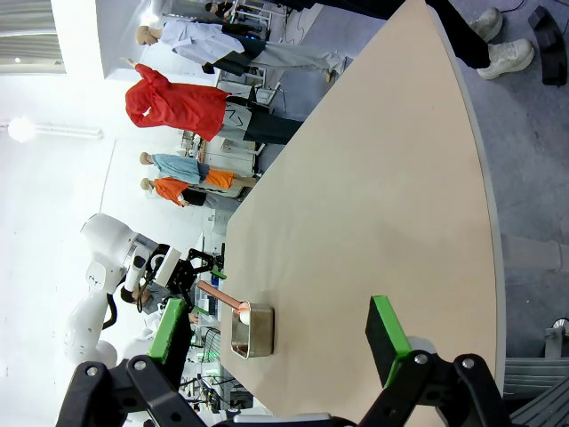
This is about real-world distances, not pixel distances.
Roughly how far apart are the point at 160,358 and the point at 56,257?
525.4 cm

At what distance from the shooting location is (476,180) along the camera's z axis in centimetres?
23.6

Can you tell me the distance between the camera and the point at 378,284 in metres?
0.352

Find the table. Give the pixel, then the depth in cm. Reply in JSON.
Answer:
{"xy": [373, 197], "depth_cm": 38.5}

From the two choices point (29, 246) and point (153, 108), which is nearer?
point (153, 108)

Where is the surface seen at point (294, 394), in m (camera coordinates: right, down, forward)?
(0.016, 0.310, 0.512)

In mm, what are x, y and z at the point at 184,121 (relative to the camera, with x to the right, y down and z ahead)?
(-818, -787, 2438)

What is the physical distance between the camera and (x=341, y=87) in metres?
0.498

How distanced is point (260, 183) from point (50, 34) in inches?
190.01

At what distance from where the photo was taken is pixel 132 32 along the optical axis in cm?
343.6

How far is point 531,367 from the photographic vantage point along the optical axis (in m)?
0.654

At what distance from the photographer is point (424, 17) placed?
305mm

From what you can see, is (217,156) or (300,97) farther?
(217,156)

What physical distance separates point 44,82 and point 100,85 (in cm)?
99.8

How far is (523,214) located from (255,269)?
0.932m

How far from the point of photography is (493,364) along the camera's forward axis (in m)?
0.191

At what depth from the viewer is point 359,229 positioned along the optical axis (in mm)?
406

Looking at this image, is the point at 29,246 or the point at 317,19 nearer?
the point at 317,19
